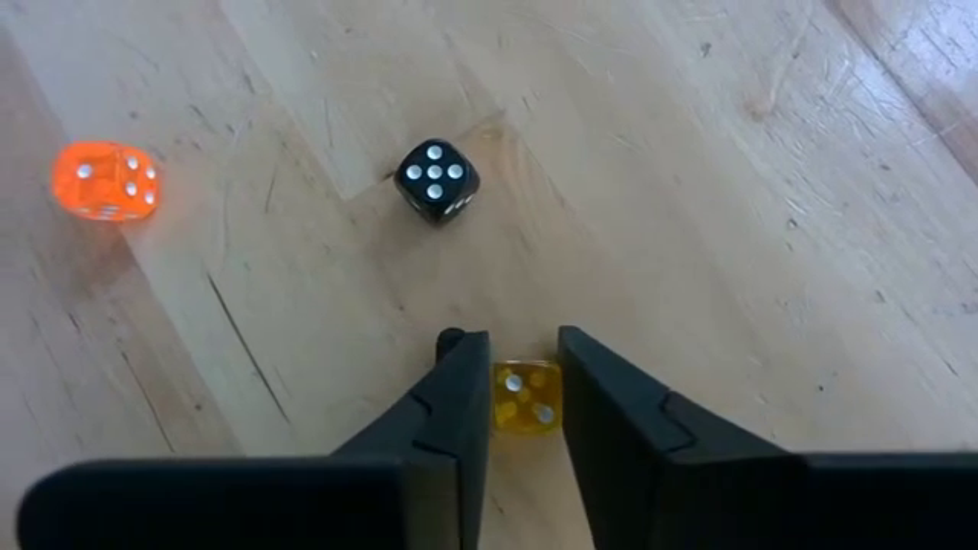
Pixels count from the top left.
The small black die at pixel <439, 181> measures 16 mm across.
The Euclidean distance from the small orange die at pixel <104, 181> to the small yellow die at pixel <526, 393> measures 99 mm.
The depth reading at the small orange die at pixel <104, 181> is 103 mm.
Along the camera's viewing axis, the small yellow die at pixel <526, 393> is 106 mm out.
